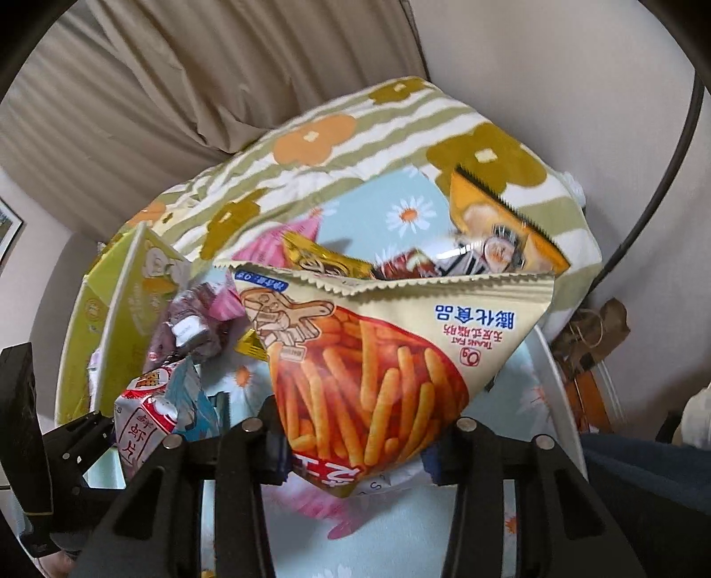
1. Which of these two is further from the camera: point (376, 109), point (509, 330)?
Point (376, 109) is the farther one.
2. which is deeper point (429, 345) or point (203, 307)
The more distant is point (203, 307).
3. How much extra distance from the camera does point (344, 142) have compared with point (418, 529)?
It's 57.5cm deeper.
